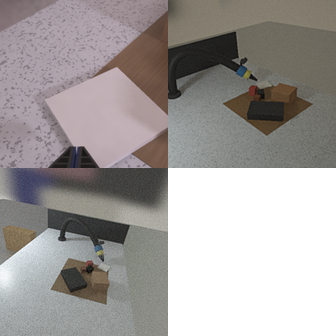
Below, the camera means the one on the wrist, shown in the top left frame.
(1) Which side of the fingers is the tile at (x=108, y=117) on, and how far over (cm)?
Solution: Right by 2.5 centimetres.
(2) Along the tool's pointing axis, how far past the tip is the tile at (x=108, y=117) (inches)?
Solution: 1.7 inches.
